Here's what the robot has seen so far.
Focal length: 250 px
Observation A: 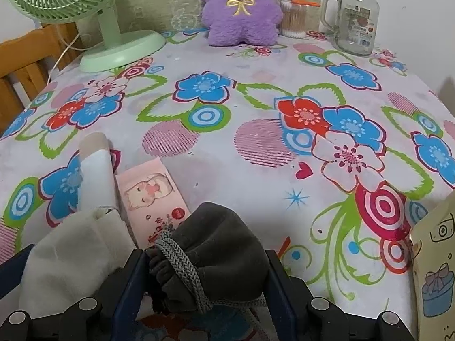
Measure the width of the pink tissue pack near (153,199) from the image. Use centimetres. 4.0 cm
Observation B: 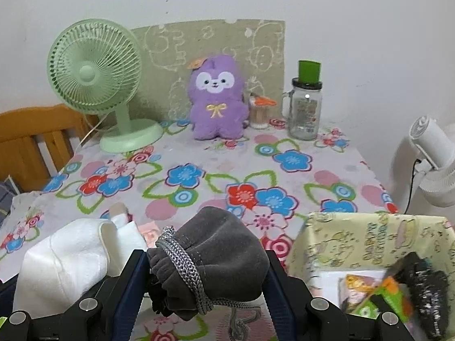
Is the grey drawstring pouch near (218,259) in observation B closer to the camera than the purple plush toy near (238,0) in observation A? yes
